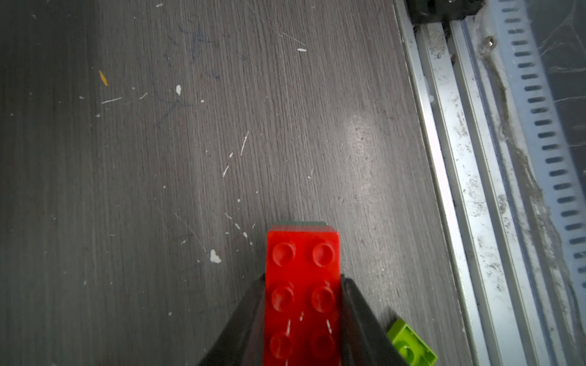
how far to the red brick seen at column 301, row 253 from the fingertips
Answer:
Around 3.0 cm
